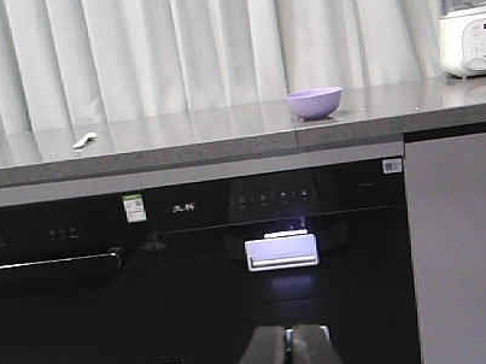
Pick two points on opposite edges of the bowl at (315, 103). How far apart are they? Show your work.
Actual size ≈ 10.9 cm
Endpoints: (290, 108), (339, 99)
Apparent size = √((339 - 290)² + (108 - 99)²) = 50 px
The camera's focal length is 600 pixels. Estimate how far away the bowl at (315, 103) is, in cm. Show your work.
Distance from the camera = focal length × actual size / apparent size = 600 × 10.9 / 50 = 130.8 cm
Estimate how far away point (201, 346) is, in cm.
146.1
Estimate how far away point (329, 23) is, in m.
1.79
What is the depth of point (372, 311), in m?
1.40
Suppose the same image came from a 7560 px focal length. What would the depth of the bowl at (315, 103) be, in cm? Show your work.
Distance from the camera = focal length × actual size / apparent size = 7560 × 10.9 / 50 = 1648.1 cm
